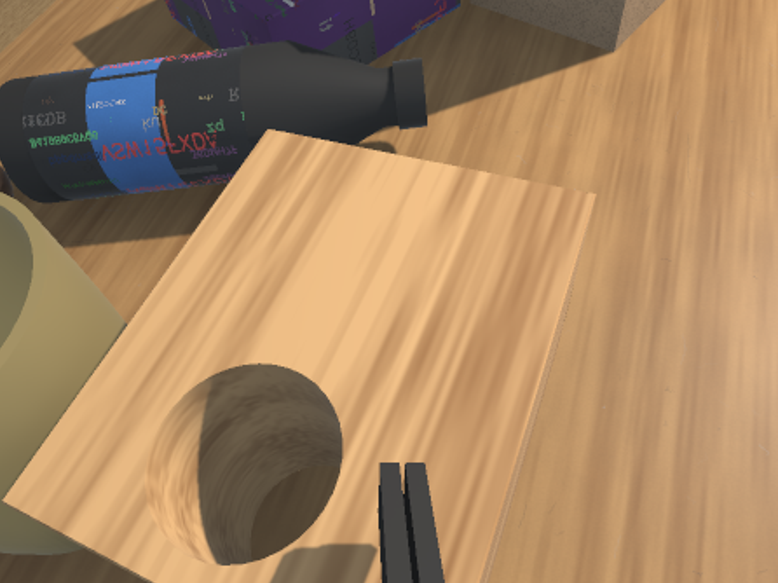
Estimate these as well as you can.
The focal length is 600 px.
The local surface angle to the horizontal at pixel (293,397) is 90 degrees.
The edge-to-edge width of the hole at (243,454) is 5 centimetres.
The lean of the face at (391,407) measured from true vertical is 90 degrees.
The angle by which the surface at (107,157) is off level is 72 degrees.
